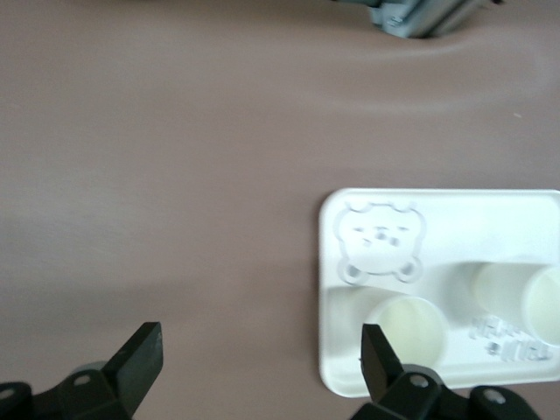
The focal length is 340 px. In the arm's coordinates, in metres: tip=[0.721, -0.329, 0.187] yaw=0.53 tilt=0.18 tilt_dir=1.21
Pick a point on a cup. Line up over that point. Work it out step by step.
Cup: pixel (518, 292)
Going straight down, the gripper lands at: (247, 279)
Gap right in the image ≈ 0.252 m
Gap up in the image ≈ -0.013 m
Image right, in the arm's axes = (cos(yaw), sin(yaw)) = (cos(0.53), sin(0.53)) = (0.863, 0.506)
Image up, in the arm's axes = (-sin(yaw), cos(yaw)) = (-0.506, 0.863)
Move = gap right × image right + gap up × image up = 0.252 × (0.863, 0.506) + (-0.013) × (-0.506, 0.863) = (0.224, 0.116) m
New position = tip + move = (0.721, -0.329) + (0.224, 0.116) = (0.945, -0.213) m
Length of the move = √(0.224² + 0.116²) = 0.252 m
Lined up before moving (within 0.02 m)? 0.252 ≥ 0.02, so no
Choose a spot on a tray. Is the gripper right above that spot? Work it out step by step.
Tray: pixel (434, 235)
Going straight down, the gripper lands at: (247, 279)
Gap right in the image ≈ 0.209 m
Gap up in the image ≈ 0.040 m
Image right, in the arm's axes = (cos(yaw), sin(yaw)) = (cos(0.53), sin(0.53)) = (0.863, 0.506)
Image up, in the arm's axes = (-sin(yaw), cos(yaw)) = (-0.506, 0.863)
Move = gap right × image right + gap up × image up = 0.209 × (0.863, 0.506) + 0.040 × (-0.506, 0.863) = (0.160, 0.140) m
New position = tip + move = (0.721, -0.329) + (0.160, 0.140) = (0.881, -0.189) m
Length of the move = √(0.160² + 0.140²) = 0.213 m
Lined up (within 0.02 m)? 0.213 ≥ 0.02, so no
